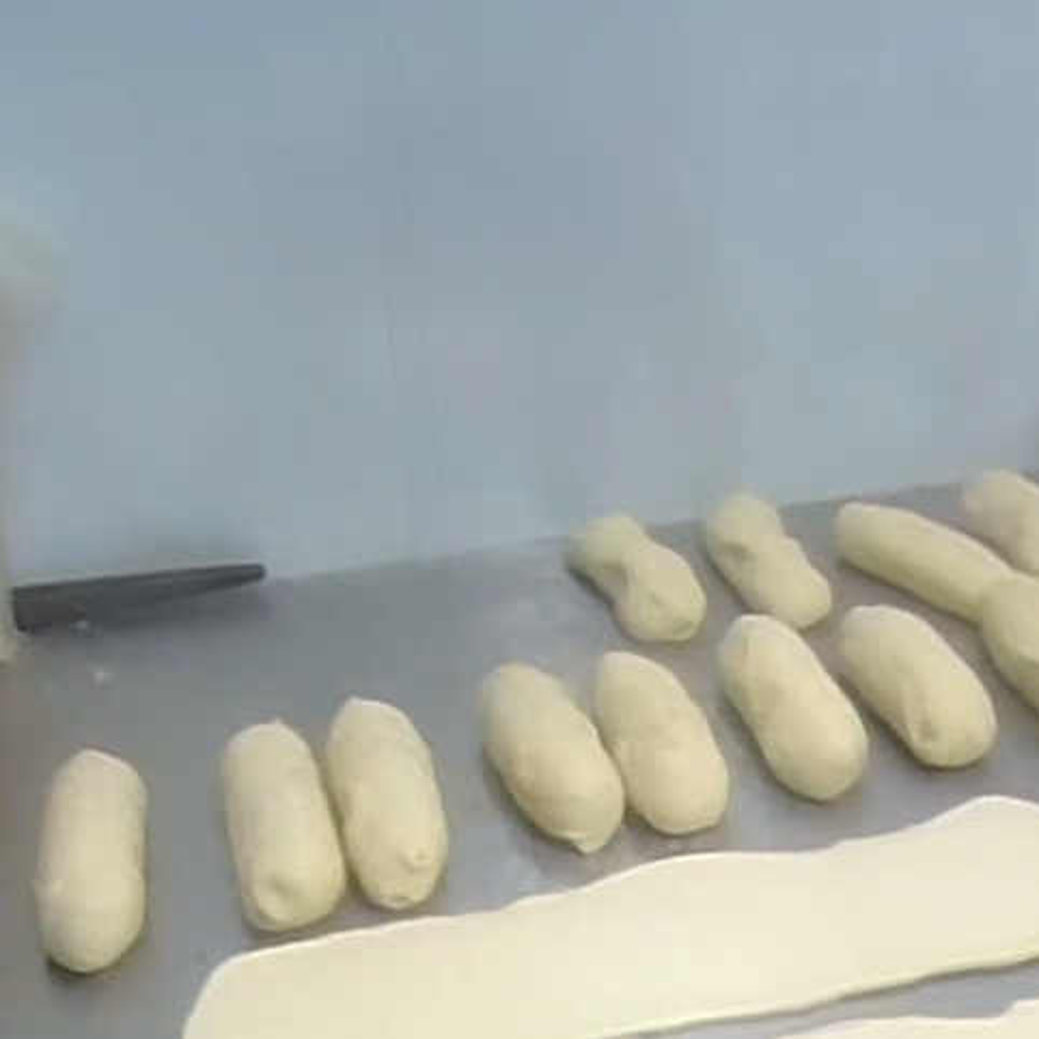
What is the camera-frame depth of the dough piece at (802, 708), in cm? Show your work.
Edges: (734, 620), (848, 790)
True size across the line of sight ≈ 9.9 cm
Apparent size = sqrt((848 - 734)^2 + (790 - 620)^2) = 205 px
Focal length ≈ 1540 px
Depth = focal length * true size / apparent size = 1540 * 9.9 / 205 = 74.4 cm
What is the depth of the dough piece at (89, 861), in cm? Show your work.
Edges: (90, 749), (89, 975)
True size across the line of sight ≈ 9.7 cm
Apparent size = sqrt((90 - 89)^2 + (975 - 749)^2) = 226 px
Depth = focal length * true size / apparent size = 1540 * 9.7 / 226 = 66.1 cm
